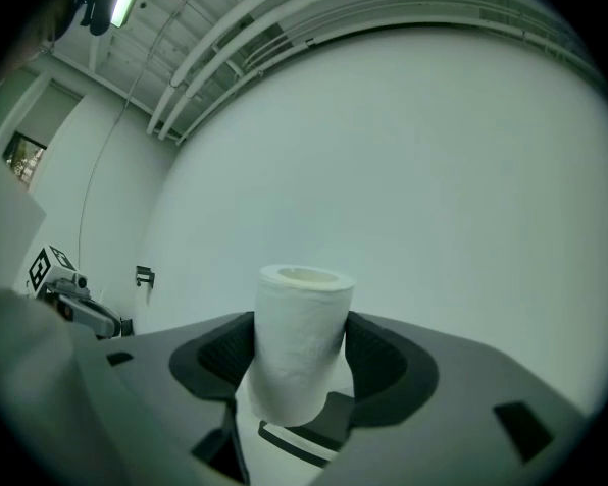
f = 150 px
Prompt: How far back from the lens is the white toilet paper roll @ (299, 343) (mm)? Use a full sentence.
Response: From where the picture was taken, the white toilet paper roll @ (299, 343) is about 76 mm away.

Prompt: Distance of the spot at pixel (240, 145) from the lens (mm)? Use a full sentence.
Response: The spot at pixel (240, 145) appears at a camera distance of 518 mm.

Prompt: Can you tell how far the spot at pixel (301, 143) is from the camera (mm)? Use a full sentence.
Response: The spot at pixel (301, 143) lies at roughly 348 mm from the camera.

Prompt: is the camera less than 420 mm away from the spot at pixel (355, 266)
Response: Yes

Prompt: What's the z-distance of the spot at pixel (400, 282) from the camera (mm)? Use a full sentence.
Response: In this image, the depth of the spot at pixel (400, 282) is roughly 188 mm.

